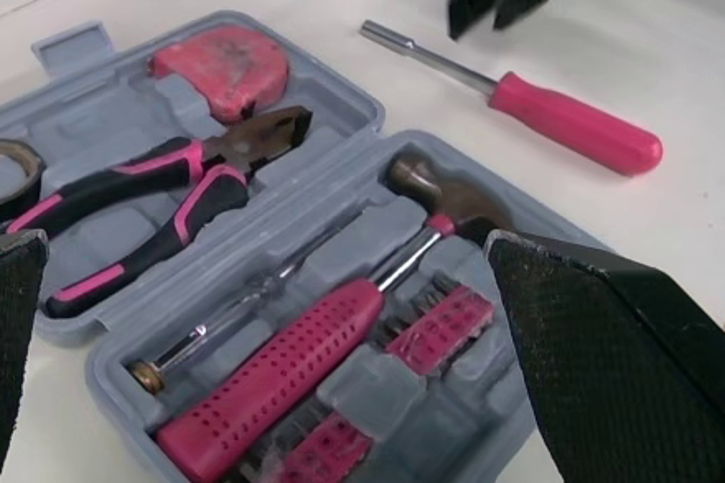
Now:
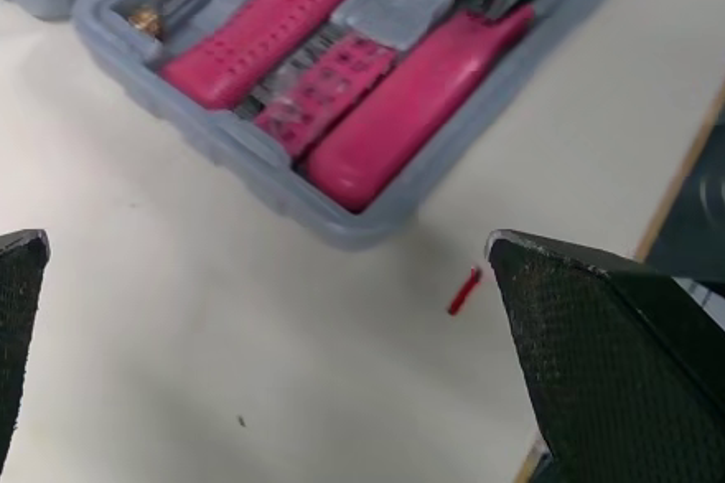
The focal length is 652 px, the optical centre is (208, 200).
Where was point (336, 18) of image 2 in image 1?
[322, 396]
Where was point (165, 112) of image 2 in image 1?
[158, 479]
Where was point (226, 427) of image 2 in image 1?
out of view
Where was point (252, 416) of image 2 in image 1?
out of view
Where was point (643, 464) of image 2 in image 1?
on the gripper
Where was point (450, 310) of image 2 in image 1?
out of view
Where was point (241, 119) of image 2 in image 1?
out of view
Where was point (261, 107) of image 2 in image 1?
out of view
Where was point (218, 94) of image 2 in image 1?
[208, 470]
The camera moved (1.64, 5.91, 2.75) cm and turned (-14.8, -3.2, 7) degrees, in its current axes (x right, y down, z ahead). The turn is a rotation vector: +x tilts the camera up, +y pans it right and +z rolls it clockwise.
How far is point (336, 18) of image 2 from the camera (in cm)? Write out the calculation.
Match in image 1: (322, 396)
Lens distortion: small
Corrected for the turn = (322, 396) rotated by (14.8, 3.2, -7) degrees = (367, 207)
Disparity in y = 207 - 18 = 189 px
Pixels from centre = 207 - 200 = 7 px
Depth = (focal length × move down - pixels from centre × move ahead) / disparity = (652 × 5.91 - 7 × 2.75) / 189 = (3853.32 - 19.25) / 189 = 3834.07 / 189 = 20.3 cm
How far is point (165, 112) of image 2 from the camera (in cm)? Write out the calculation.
Match in image 1: (158, 479)
Lens distortion: small
Corrected for the turn = (158, 479) rotated by (14.8, 3.2, -7) degrees = (219, 297)
Disparity in y = 297 - 112 = 185 px
Pixels from centre = 297 - 200 = 97 px
Depth = (focal length × move down - pixels from centre × move ahead) / disparity = (652 × 5.91 - 97 × 2.75) / 185 = (3853.32 - 266.75) / 185 = 3586.57 / 185 = 19.4 cm
